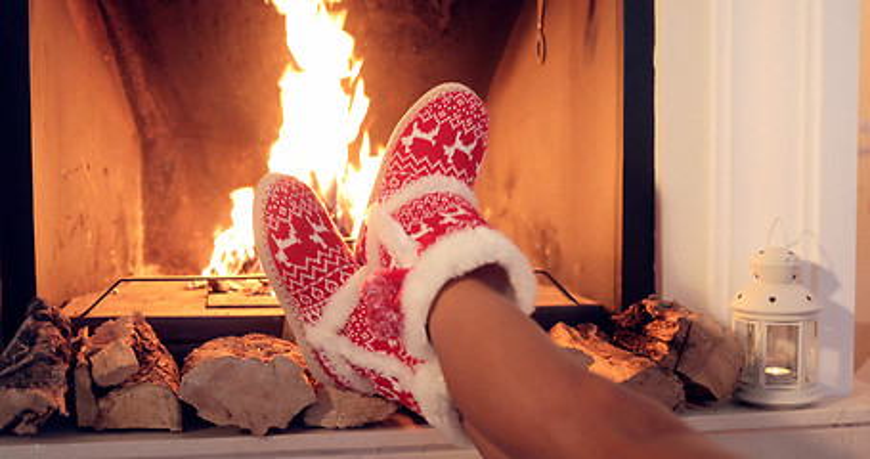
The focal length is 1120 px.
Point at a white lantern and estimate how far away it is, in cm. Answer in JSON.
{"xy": [777, 333], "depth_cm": 105.2}
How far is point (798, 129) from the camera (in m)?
1.039
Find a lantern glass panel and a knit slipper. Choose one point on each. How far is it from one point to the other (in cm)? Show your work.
Lantern glass panel: pixel (811, 352), depth ≈ 103.7 cm
Knit slipper: pixel (347, 308), depth ≈ 95.0 cm
Offset in the image plane ≈ 42.5 cm
Depth offset = 103.7 − 95.0 = 8.7 cm
Distance = √(offset in the image plane² + depth offset²) = √(42.5² + 8.7²) = 43.4 cm
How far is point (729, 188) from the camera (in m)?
1.052
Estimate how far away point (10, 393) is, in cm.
87.9
